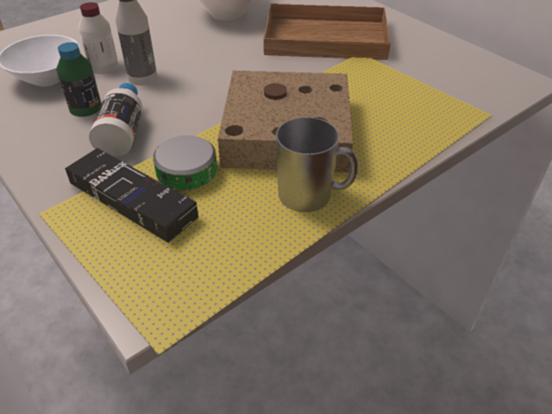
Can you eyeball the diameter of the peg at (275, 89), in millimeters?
35 mm
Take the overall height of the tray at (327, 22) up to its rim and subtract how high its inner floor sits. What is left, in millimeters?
31 mm
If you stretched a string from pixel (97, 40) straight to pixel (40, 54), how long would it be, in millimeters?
123 mm
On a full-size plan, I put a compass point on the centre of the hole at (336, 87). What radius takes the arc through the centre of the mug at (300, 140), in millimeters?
190 mm
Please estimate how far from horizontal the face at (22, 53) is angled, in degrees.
53 deg
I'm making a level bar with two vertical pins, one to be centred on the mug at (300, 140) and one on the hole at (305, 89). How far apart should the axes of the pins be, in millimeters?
178 mm
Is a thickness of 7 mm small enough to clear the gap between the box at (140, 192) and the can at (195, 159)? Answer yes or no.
yes
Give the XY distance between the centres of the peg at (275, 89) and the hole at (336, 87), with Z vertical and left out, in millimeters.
94 mm
